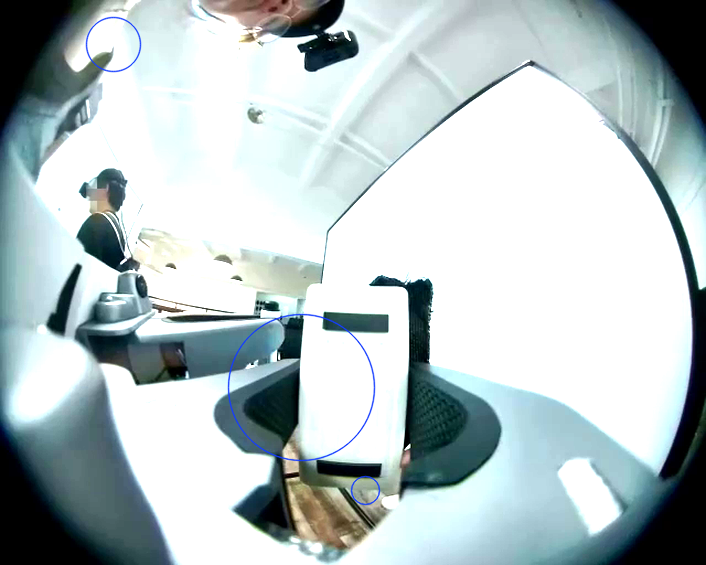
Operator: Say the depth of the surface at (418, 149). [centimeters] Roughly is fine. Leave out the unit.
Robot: 48
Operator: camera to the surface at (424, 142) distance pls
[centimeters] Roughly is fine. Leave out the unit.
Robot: 46
